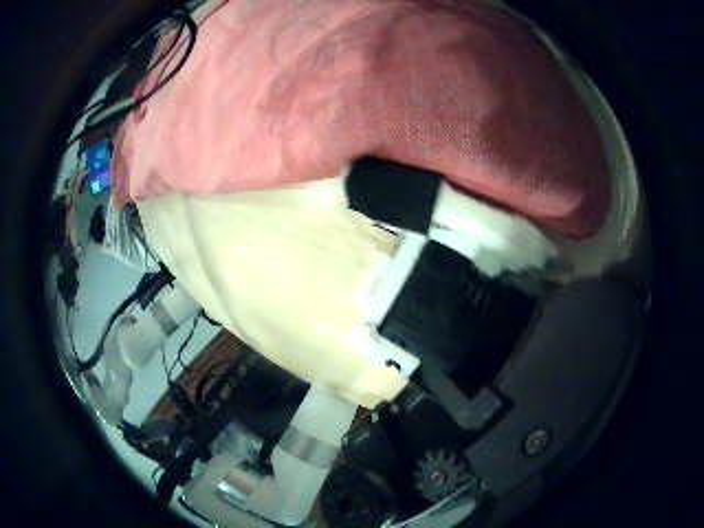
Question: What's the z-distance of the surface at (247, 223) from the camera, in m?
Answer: Roughly 0.089 m

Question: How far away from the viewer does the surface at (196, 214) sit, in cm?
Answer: Roughly 11.1 cm

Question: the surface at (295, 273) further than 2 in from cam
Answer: Yes

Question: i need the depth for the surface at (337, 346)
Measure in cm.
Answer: Roughly 12.0 cm

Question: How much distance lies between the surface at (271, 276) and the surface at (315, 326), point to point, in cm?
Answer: Roughly 4.8 cm

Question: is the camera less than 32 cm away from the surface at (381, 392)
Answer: Yes

